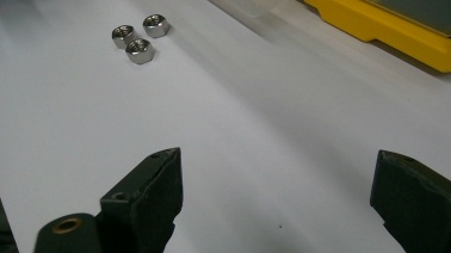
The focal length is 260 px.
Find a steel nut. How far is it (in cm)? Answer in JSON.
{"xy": [122, 34], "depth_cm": 25.0}
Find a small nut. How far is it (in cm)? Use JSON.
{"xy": [155, 25], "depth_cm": 25.0}
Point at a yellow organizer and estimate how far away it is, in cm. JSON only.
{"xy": [366, 20], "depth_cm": 20.7}
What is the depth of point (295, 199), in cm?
15.6
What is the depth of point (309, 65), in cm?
21.4
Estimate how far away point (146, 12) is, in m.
0.28
